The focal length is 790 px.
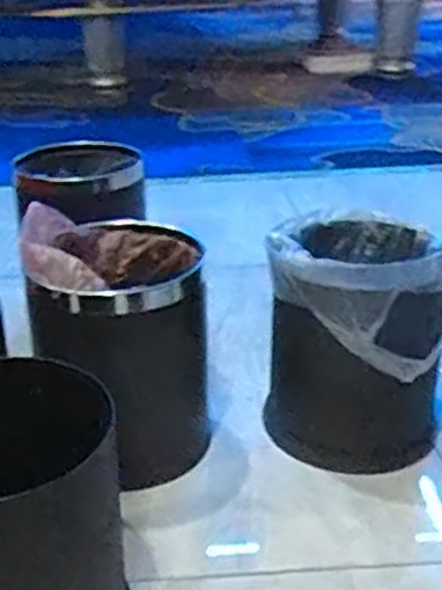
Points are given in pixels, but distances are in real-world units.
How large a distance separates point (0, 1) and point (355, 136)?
129.0cm

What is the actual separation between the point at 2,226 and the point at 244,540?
115.3 cm

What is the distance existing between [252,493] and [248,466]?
0.173ft

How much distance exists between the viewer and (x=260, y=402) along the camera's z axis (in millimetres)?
1097

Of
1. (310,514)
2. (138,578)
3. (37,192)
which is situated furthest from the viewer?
(37,192)

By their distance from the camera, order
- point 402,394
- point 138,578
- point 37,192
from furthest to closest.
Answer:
point 37,192, point 402,394, point 138,578

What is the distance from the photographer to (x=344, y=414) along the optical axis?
3.409 ft

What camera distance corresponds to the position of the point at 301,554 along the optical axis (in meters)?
0.870

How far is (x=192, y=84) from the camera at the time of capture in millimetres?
2877

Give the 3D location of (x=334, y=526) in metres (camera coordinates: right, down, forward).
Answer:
(0.130, 0.266, 0.913)

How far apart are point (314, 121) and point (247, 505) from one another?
1908mm

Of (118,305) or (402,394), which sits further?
(402,394)

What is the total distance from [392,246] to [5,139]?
159.3 cm

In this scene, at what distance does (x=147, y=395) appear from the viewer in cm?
87.4

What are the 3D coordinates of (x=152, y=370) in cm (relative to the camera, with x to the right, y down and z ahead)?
(-7.7, 8.4, 87.2)

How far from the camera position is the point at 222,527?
894 millimetres

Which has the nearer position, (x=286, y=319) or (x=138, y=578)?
(x=138, y=578)

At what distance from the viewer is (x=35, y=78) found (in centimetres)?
258.9

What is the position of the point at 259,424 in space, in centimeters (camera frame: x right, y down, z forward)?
(5.1, 17.5, 107.0)

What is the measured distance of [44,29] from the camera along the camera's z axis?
2686mm

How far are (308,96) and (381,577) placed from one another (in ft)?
7.446

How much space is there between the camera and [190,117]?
2.647 m

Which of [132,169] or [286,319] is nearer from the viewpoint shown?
[286,319]
